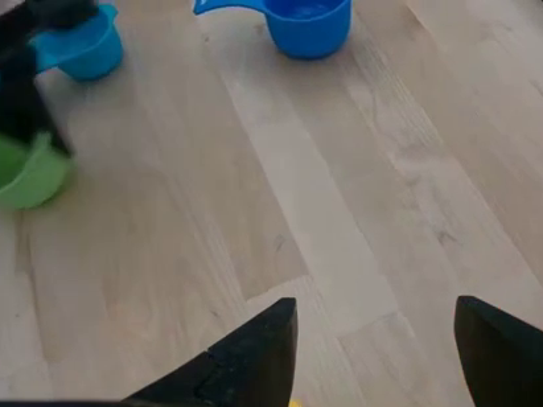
(1) When adding a border on one side to centre the light blue cup at pixel (81, 50), which side gets the border, left or right?
1: right 2: left
Solution: 2
(2) Counting the light blue cup at pixel (81, 50) and the blue measuring cup at pixel (307, 21), how many lie further right in the image than the blue measuring cup at pixel (307, 21): none or one?
1: one 2: none
Solution: 2
